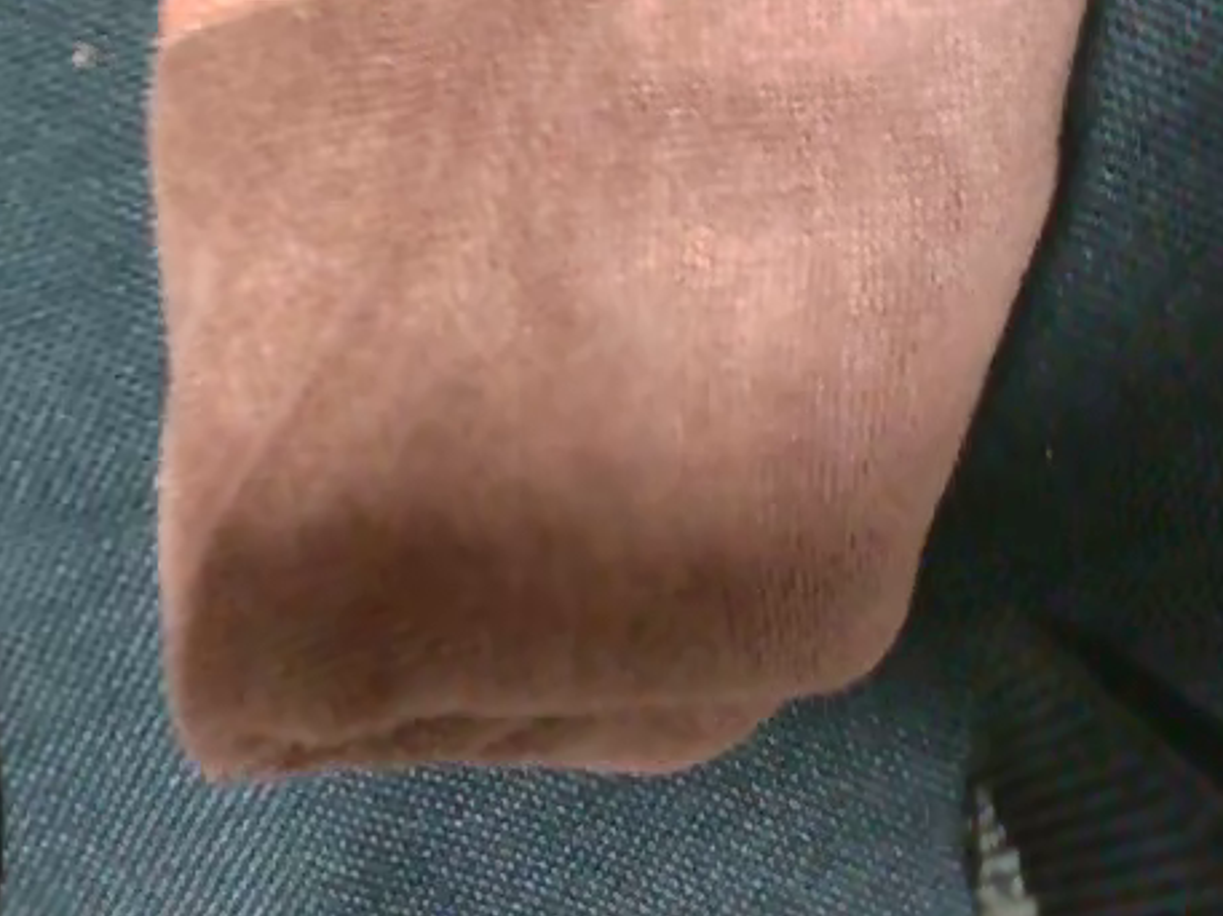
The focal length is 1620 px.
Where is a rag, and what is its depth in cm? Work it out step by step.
Location: (606, 279)
Opposite edges: (156, 234), (1039, 234)
Size in the image = 1039 - 156 = 883 px
Physical size ≈ 8.8 cm
Depth = focal length * physical size / size in the image = 1620 * 8.8 / 883 = 16.1 cm
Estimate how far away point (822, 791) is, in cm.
21.8
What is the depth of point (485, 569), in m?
0.16
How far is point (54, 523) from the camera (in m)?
0.21
